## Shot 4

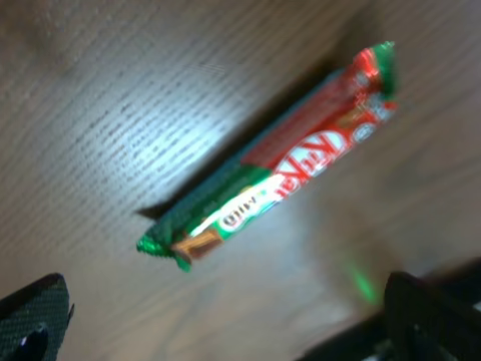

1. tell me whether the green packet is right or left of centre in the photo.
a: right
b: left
a: right
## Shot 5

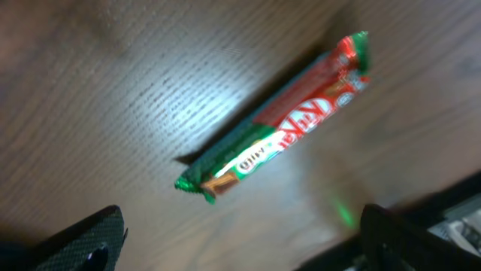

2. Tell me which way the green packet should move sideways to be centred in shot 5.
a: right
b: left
b: left
